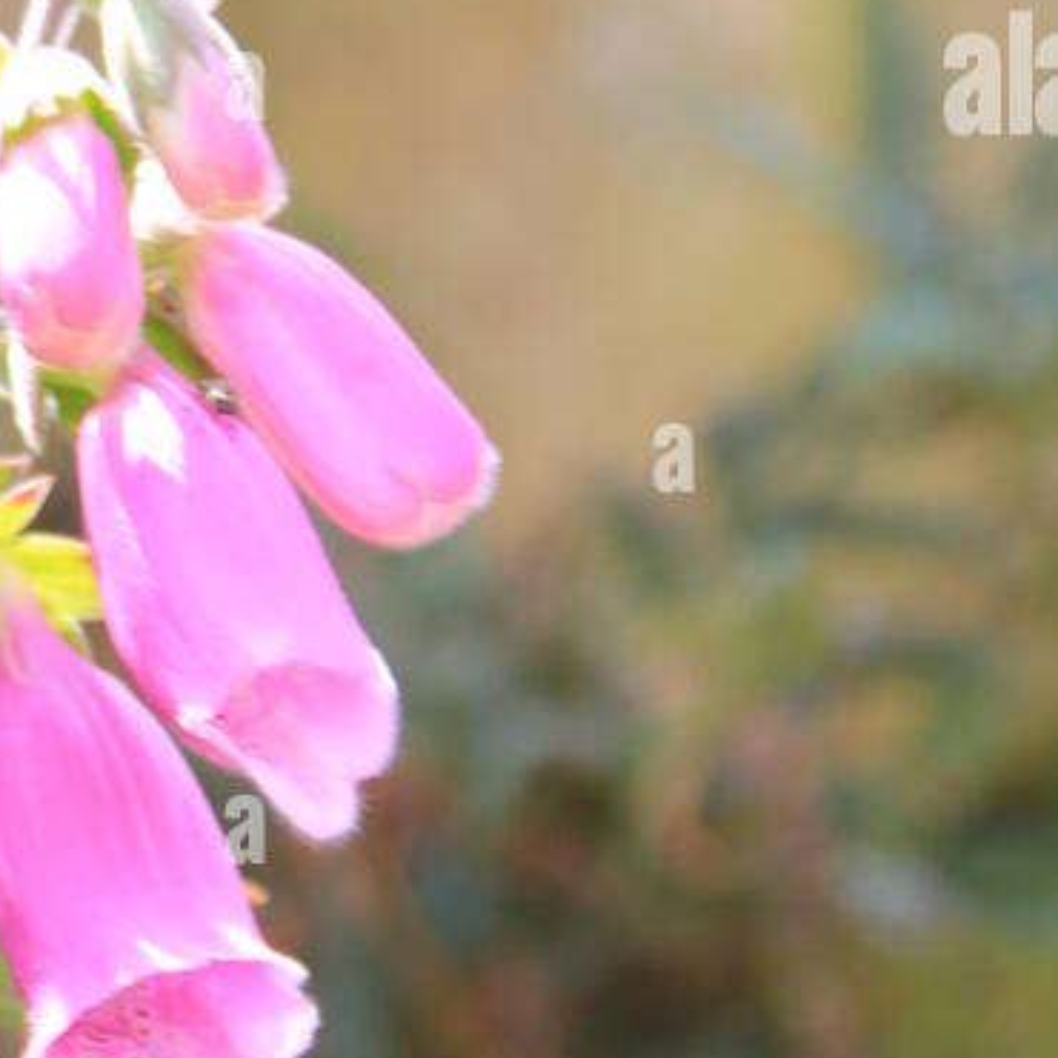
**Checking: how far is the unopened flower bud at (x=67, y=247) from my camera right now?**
48.1 cm

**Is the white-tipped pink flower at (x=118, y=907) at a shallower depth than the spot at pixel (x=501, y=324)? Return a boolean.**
True

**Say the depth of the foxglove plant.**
50.6 cm

